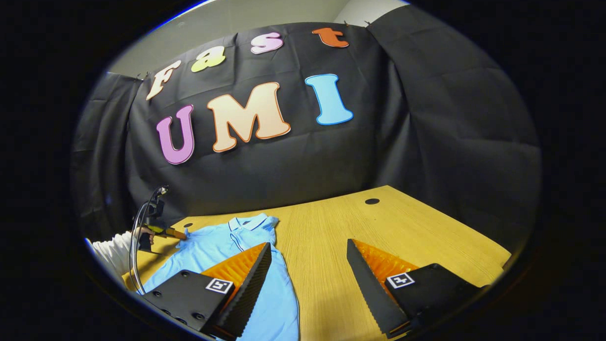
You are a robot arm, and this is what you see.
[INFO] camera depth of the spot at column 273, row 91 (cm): 62.1
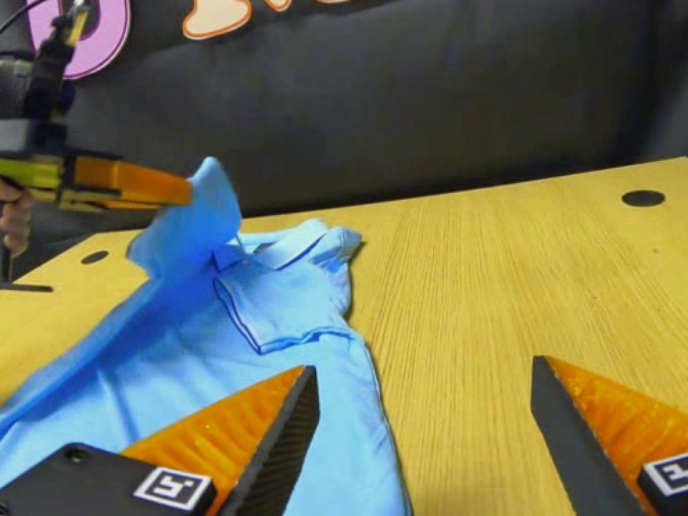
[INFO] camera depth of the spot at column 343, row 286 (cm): 44.0
